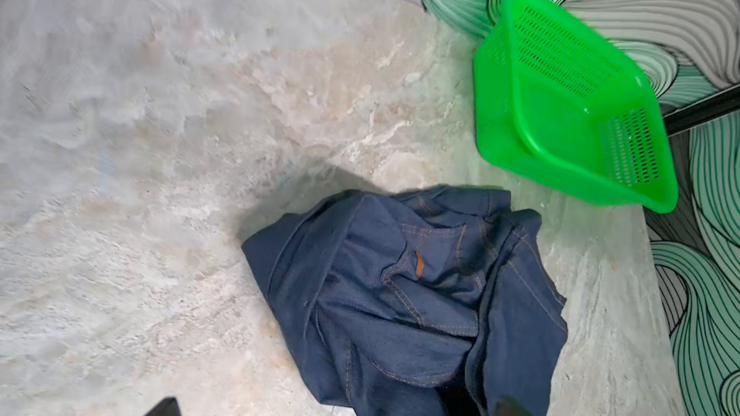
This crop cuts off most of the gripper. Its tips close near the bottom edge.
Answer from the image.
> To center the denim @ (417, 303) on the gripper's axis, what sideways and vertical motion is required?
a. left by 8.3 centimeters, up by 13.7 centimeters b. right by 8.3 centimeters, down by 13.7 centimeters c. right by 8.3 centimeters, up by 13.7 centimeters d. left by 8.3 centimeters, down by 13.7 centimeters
b. right by 8.3 centimeters, down by 13.7 centimeters
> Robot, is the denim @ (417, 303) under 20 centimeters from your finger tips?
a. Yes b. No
b. No
